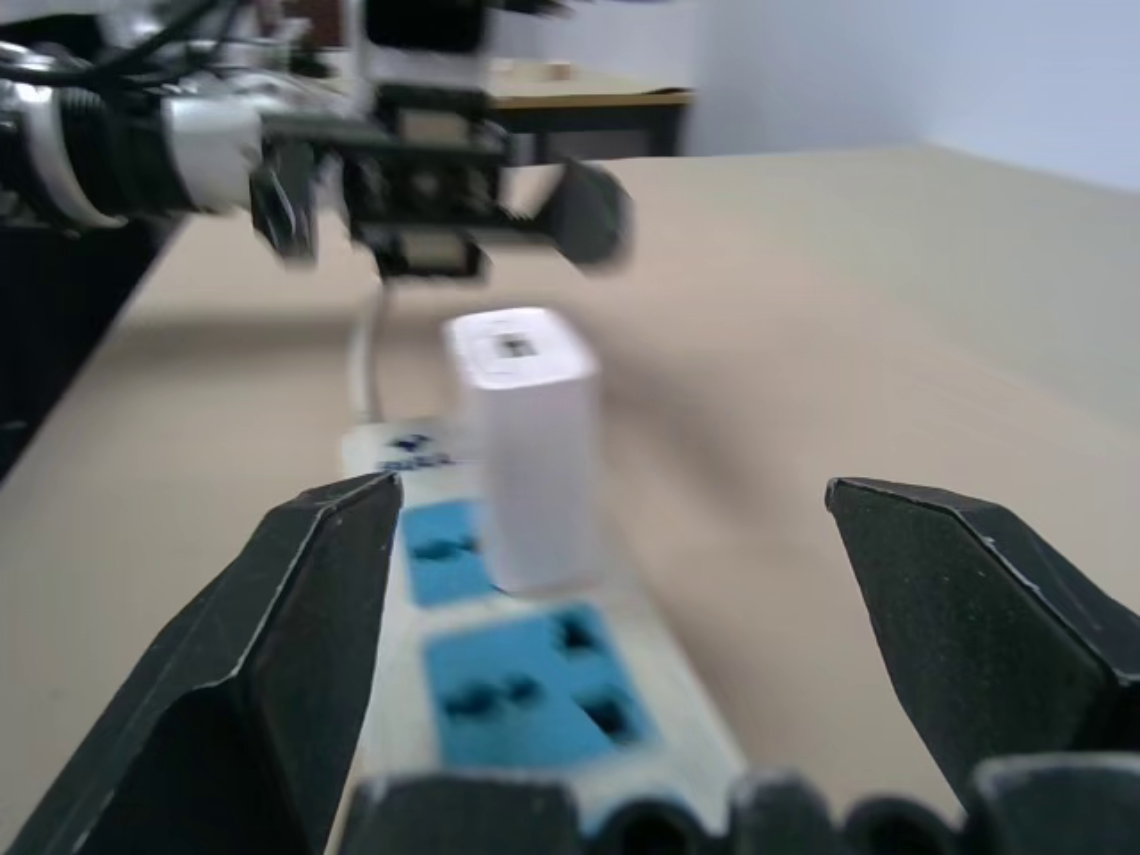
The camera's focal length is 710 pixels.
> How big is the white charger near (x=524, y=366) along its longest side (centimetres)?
In real life, the white charger near (x=524, y=366) is about 6.4 centimetres long.
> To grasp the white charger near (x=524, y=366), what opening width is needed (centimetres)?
The white charger near (x=524, y=366) is approximately 2.5 centimetres in width.
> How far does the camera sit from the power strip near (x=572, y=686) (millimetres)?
Relative to the camera, the power strip near (x=572, y=686) sits at a depth of 139 millimetres.
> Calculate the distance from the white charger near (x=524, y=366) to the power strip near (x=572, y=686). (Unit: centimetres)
Measured in 3D, the distance from the white charger near (x=524, y=366) to the power strip near (x=572, y=686) is 6.4 centimetres.
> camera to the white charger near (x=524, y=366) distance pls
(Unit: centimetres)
The distance from the camera to the white charger near (x=524, y=366) is 14.2 centimetres.
